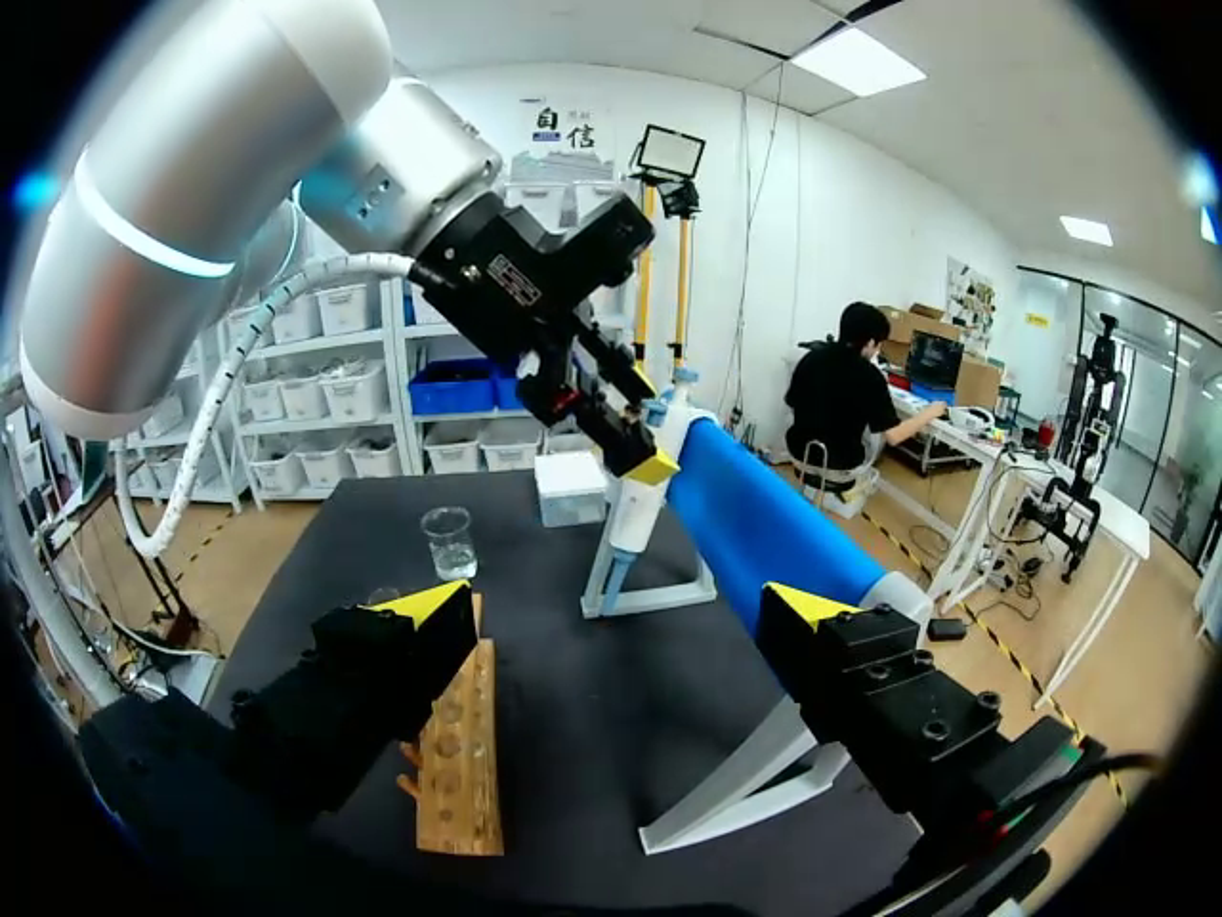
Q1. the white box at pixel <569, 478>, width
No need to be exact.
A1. 10cm

